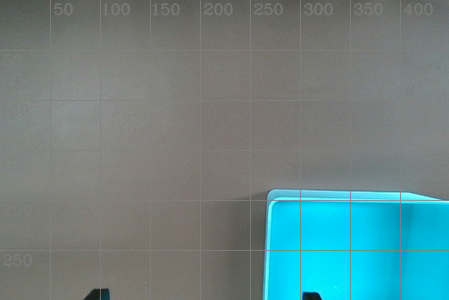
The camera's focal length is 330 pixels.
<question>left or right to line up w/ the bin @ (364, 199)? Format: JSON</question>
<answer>{"value": "right"}</answer>
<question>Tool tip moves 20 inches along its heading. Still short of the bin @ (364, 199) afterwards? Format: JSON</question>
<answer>{"value": false}</answer>
